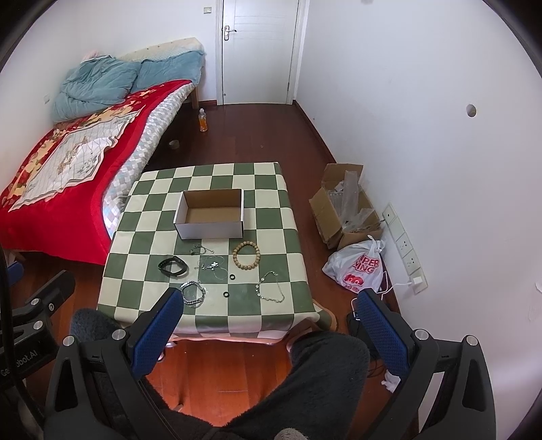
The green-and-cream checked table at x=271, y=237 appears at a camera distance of 58 centimetres.
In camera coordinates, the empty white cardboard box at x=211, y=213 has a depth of 61 centimetres.
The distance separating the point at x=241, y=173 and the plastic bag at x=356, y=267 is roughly 62 centimetres.
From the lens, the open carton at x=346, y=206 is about 111 centimetres away.
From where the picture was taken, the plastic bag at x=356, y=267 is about 86 centimetres away.
